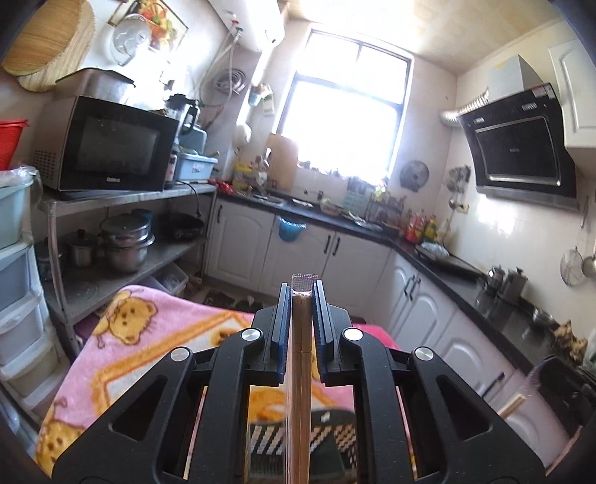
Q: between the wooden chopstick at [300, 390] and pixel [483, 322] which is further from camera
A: pixel [483, 322]
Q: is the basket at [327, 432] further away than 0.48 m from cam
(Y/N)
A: N
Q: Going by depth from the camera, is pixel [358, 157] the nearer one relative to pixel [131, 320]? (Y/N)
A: N
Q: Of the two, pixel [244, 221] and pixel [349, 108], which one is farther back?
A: pixel [349, 108]
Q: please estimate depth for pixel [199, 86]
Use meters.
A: 1.29
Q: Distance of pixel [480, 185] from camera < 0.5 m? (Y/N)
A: N
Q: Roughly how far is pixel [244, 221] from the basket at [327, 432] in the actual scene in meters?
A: 1.40
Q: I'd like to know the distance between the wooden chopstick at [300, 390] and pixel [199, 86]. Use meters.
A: 1.82
